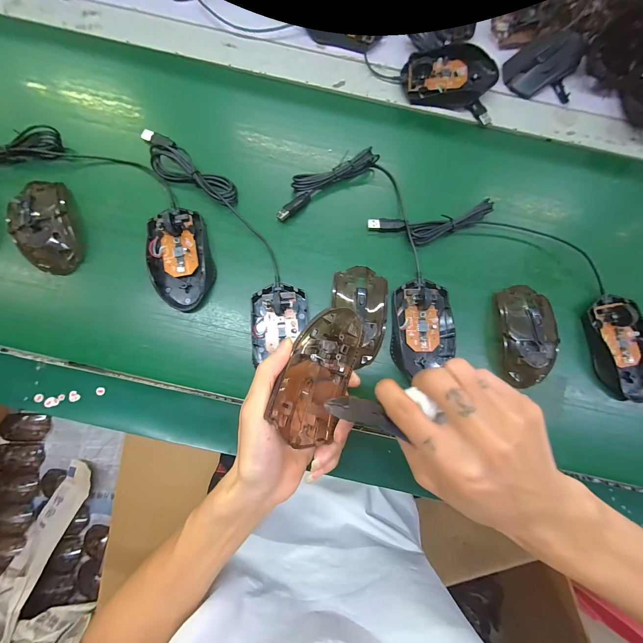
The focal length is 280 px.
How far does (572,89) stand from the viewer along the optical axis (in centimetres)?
37.7

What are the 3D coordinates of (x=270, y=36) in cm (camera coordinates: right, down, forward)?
(-6.7, -37.6, 37.3)

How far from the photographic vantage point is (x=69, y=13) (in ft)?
1.199

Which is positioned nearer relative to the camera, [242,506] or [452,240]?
[242,506]

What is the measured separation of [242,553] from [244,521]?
18.4cm

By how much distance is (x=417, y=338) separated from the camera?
308mm

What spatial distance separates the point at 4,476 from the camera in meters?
0.609

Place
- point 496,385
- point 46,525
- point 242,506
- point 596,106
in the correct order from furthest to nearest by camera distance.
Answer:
point 46,525
point 596,106
point 242,506
point 496,385

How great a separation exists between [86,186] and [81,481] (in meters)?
0.612

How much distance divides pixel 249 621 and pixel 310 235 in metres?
0.389

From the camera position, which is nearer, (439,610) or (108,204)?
(439,610)

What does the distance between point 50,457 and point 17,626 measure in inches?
11.26

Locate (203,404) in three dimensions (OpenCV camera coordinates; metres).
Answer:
(-0.124, 0.087, 0.298)

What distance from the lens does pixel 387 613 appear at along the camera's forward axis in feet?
0.881

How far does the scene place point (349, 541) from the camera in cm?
37.6

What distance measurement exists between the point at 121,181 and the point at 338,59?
0.316 metres

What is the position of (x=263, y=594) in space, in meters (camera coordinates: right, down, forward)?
(-0.062, 0.290, 0.301)

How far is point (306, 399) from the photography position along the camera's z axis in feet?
0.772

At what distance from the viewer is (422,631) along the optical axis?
9.66 inches

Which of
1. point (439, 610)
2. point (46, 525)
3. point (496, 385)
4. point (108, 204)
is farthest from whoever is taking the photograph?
point (46, 525)

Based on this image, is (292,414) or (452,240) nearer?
(292,414)

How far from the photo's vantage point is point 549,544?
17.5 centimetres

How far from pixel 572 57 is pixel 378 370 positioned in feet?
1.526
